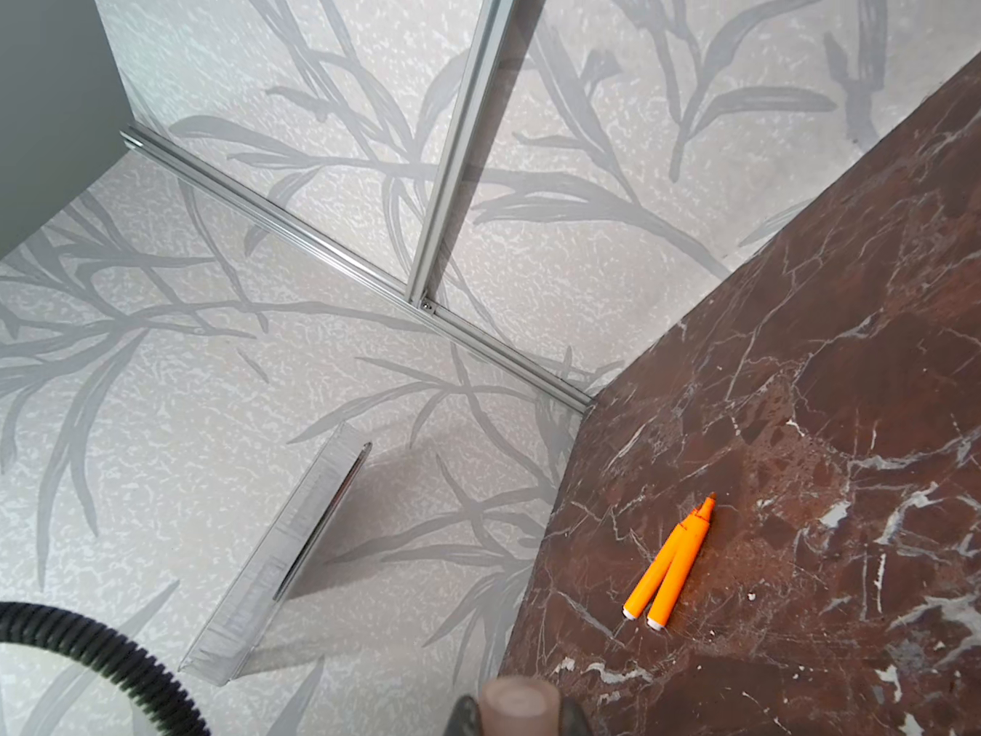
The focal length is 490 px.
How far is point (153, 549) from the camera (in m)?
0.697
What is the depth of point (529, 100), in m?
0.600
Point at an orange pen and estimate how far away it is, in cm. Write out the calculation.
Location: (696, 523)
Edges: (652, 628), (705, 500)
Apparent size = sqrt((705 - 652)^2 + (628 - 500)^2) = 139 px
Real size: about 11.4 cm
Depth = focal length * real size / apparent size = 490 * 11.4 / 139 = 40.2 cm
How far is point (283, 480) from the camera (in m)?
0.787
